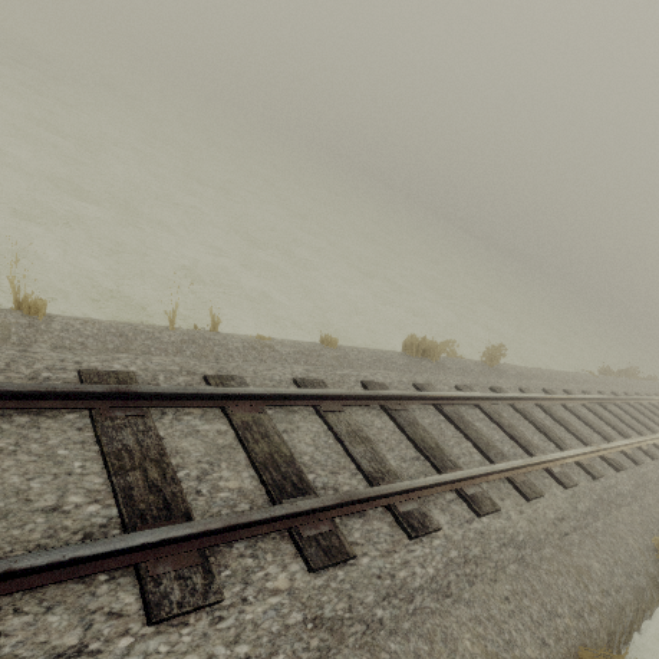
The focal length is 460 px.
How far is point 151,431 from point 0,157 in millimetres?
10512

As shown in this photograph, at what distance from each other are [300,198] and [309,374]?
72.2 feet

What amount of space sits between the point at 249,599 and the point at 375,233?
92.6 feet

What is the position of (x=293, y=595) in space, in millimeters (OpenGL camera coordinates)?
(-293, -2068, -3573)

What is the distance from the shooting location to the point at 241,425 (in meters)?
4.88

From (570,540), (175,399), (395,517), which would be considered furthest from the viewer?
(570,540)

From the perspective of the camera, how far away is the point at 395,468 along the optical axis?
19.1 feet

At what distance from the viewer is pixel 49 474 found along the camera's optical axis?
3.31 m

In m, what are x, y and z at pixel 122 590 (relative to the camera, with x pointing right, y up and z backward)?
(-1.37, -1.72, -2.92)

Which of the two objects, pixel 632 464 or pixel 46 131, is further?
pixel 46 131

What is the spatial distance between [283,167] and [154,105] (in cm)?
1003

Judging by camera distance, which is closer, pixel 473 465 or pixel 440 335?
pixel 473 465

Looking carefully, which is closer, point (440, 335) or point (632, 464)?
point (632, 464)

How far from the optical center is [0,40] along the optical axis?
2196cm

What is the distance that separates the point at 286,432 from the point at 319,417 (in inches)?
28.8

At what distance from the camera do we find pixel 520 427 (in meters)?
9.28

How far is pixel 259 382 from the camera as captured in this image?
5.87 meters

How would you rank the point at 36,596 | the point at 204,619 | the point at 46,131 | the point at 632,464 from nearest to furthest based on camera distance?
1. the point at 36,596
2. the point at 204,619
3. the point at 632,464
4. the point at 46,131

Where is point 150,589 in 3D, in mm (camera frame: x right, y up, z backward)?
(-1204, -1731, -2964)

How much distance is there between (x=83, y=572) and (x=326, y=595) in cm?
190

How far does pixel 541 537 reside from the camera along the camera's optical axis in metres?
6.39
